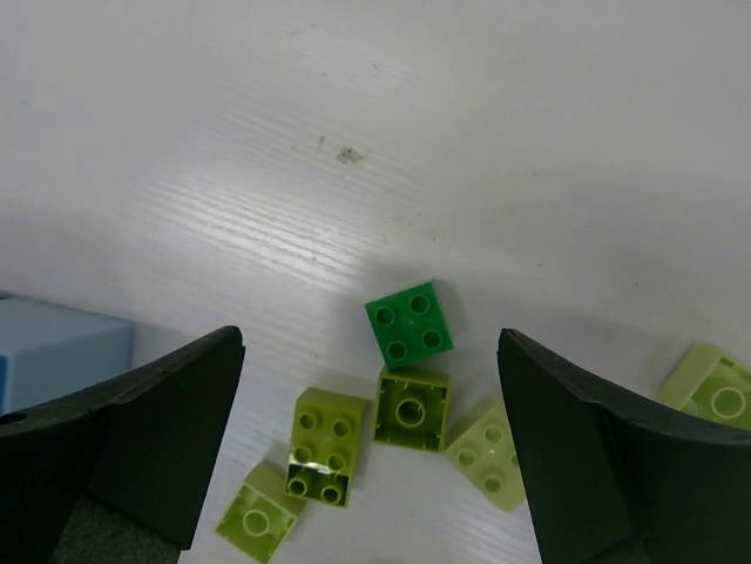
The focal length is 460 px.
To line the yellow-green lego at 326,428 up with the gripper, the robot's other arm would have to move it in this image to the right.
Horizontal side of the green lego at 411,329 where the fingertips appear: left
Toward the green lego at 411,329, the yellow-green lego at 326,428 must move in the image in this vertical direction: up.
